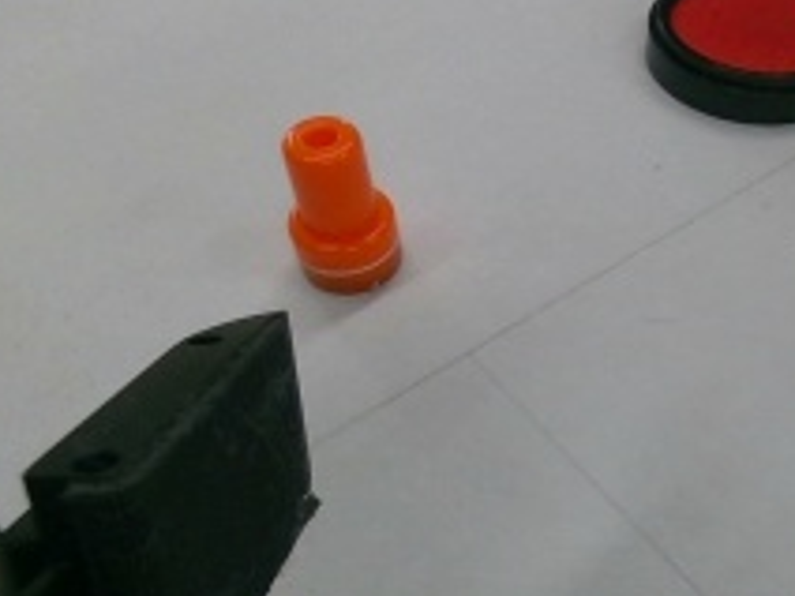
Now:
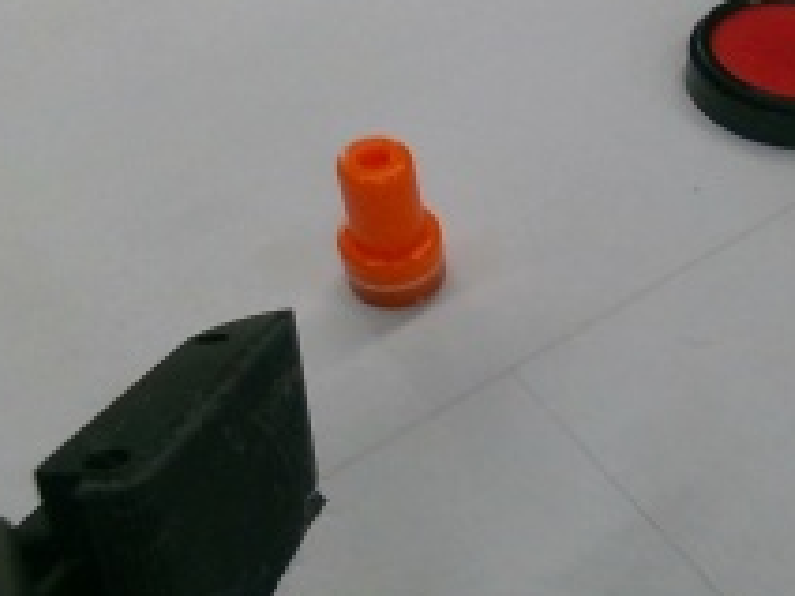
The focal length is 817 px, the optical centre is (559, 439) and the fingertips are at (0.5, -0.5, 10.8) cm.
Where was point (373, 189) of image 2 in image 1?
[320, 171]
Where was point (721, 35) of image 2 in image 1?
[681, 11]
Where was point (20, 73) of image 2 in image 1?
out of view
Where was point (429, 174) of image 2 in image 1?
[379, 154]
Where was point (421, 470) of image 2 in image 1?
[378, 457]
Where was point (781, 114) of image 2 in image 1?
[743, 88]
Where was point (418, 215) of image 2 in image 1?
[369, 197]
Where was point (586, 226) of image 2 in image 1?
[545, 206]
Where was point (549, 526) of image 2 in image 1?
[509, 511]
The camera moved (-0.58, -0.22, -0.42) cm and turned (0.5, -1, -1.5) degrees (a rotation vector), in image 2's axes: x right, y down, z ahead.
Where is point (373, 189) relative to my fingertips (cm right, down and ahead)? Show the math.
In image 1: (320, 171)
Lens distortion: small
Without the rotation = (320, 171) rotated by (-0.5, 1, 1.5) degrees = (343, 174)
Shift in x = 343 − 373 = -30 px
Pixels from centre = 343 − 559 = -216 px
Depth = (focal length × move right − pixels from centre × move ahead) ÷ shift = (817 × (-0.58) − (-216) × (-0.42)) ÷ (-30) = (-473.86 − 90.72) ÷ (-30) = -564.58 ÷ (-30) = 18.8 cm
Right of the camera = (x − centre x) × depth ÷ focal length = (373 − 559) × 18.8 ÷ 817 = -4.3 cm
Down from the camera = (y − centre y) × depth ÷ focal length = (189 − 439) × 18.8 ÷ 817 = -5.8 cm
From the fingertips = (right, down, depth) − fingertips = (-4.3, -5.8, 18.8) − (0.5, -0.5, 10.8) = (-4.8, -5.3, 8.0) cm
If I closed now, would that point be between the fingertips? no
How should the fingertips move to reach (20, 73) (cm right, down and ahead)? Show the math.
In image 1: out of view, so can't triangulate
Depth by eye ≈ 25.5 cm
Right of the camera ≈ -17.0 cm
Down from the camera ≈ -11.6 cm
From the fingertips = (right, down, depth) − fingertips = (-17.0, -11.6, 25.5) − (0.5, -0.5, 10.8) = (-17.5, -11.1, 14.7) cm
If I closed now, would that point be between the fingertips? no
